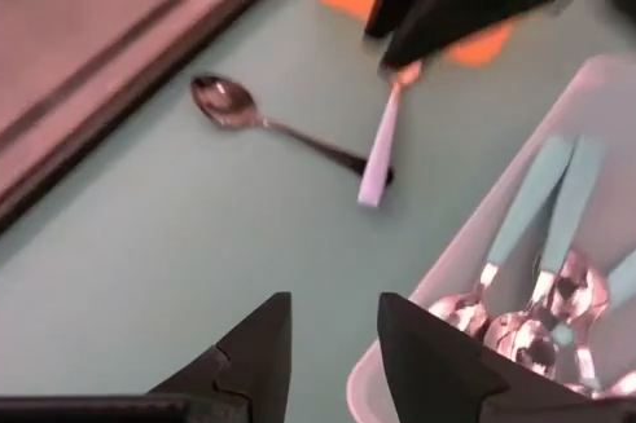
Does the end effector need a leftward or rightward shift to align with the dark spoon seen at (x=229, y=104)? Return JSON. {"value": "left"}
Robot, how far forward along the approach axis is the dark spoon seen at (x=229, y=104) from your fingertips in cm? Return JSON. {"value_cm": 24.6}
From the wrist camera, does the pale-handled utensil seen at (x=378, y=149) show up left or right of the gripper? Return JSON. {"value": "right"}
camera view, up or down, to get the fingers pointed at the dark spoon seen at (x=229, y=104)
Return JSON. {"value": "up"}
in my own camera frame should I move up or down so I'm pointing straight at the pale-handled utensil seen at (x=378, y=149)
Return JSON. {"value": "up"}
